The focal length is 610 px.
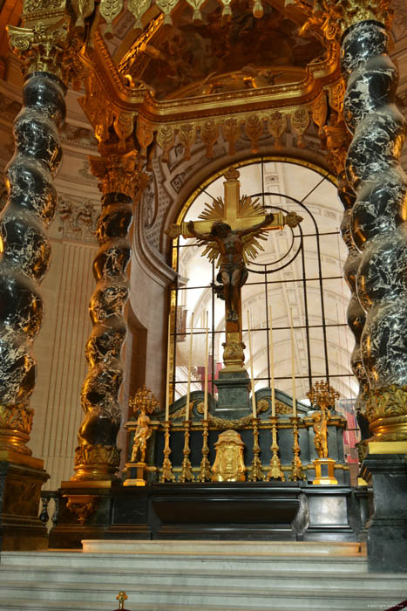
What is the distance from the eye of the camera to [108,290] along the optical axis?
8.16 meters

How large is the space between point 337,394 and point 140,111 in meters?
4.94

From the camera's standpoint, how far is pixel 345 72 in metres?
5.69

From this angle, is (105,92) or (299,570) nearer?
(299,570)

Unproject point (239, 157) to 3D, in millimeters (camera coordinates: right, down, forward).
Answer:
(920, -3802, 15695)

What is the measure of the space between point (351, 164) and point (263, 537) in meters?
3.90

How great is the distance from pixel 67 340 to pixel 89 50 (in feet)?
16.9

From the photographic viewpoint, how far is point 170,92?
46.4 ft

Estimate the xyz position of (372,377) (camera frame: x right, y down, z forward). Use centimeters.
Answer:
(129, 55, 466)

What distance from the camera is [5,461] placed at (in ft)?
16.1

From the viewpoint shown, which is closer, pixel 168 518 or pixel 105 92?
pixel 168 518

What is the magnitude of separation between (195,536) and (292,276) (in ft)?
37.2

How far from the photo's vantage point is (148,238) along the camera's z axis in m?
14.3

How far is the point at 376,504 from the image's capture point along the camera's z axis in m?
4.14

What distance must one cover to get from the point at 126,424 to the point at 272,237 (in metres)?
10.2

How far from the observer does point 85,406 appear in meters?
7.62

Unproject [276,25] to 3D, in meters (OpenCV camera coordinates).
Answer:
(1.65, -6.28, 13.72)

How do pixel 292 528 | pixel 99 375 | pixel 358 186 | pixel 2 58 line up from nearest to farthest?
pixel 358 186 → pixel 292 528 → pixel 99 375 → pixel 2 58

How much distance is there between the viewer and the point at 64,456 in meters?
10.1

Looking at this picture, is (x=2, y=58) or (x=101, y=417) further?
(x=2, y=58)

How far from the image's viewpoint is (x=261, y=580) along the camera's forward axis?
384 centimetres

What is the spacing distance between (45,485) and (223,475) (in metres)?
4.12

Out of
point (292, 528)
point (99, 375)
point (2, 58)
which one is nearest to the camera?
point (292, 528)
